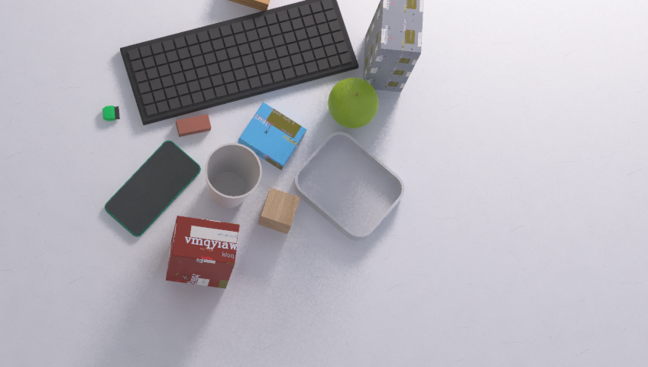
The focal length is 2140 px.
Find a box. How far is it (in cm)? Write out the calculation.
Position in the image: (272, 135)
Edge pixels: (250, 121), (294, 150)
Apparent size = sqrt((294 - 250)^2 + (150 - 121)^2) = 53 px
Real size ≈ 8.3 cm
Distance = focal length * real size / apparent size = 2140 * 8.3 / 53 = 335.1 cm
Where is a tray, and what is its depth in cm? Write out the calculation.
Position in the image: (348, 186)
Edge pixels: (311, 154), (385, 217)
Apparent size = sqrt((385 - 311)^2 + (217 - 154)^2) = 97 px
Real size ≈ 15.3 cm
Distance = focal length * real size / apparent size = 2140 * 15.3 / 97 = 337.5 cm
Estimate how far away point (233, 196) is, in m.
3.229
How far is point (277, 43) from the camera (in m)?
3.401
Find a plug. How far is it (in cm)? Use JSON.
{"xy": [111, 113], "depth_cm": 334.0}
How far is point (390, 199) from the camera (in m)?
3.368
